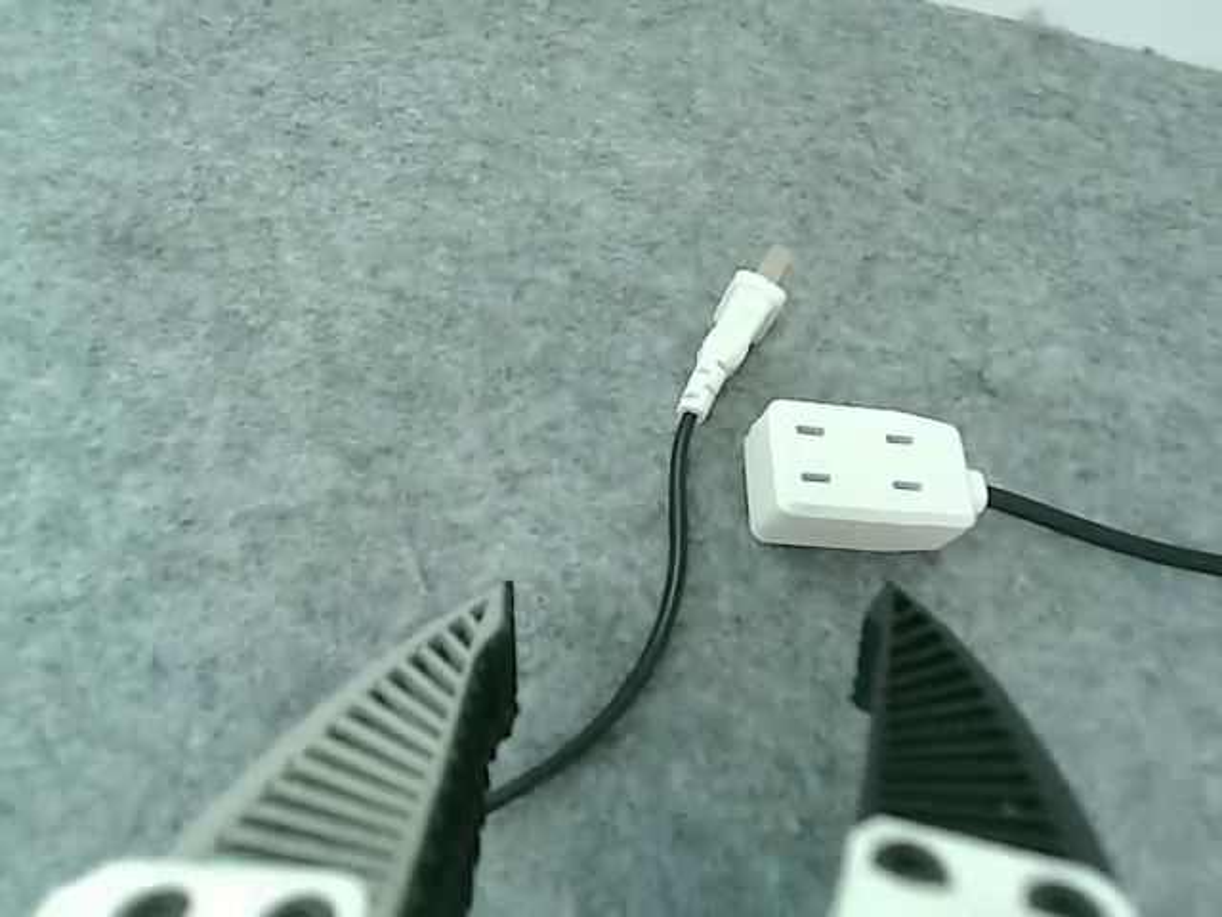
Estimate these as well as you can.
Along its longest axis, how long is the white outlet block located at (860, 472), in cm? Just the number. 5.6
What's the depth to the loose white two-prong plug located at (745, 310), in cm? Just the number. 20.9
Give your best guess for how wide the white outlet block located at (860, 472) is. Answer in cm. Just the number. 3.1
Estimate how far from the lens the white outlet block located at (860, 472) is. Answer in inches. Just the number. 7.3
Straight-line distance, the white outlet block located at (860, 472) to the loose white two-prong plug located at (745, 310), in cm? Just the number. 5.0
